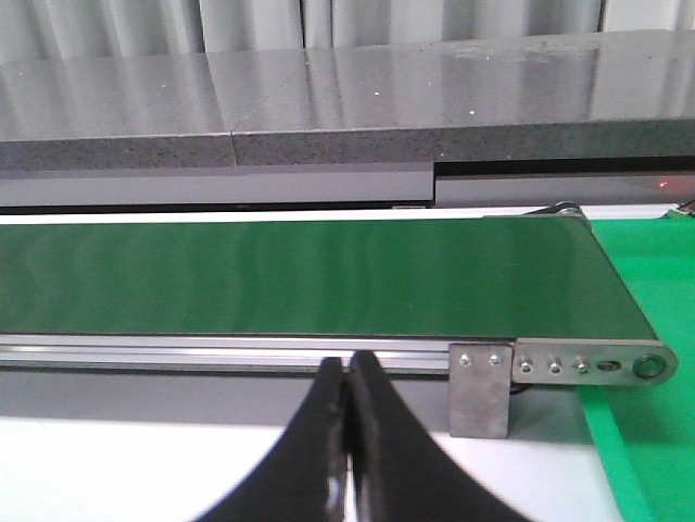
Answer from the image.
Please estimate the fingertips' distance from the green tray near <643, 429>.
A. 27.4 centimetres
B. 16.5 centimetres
A
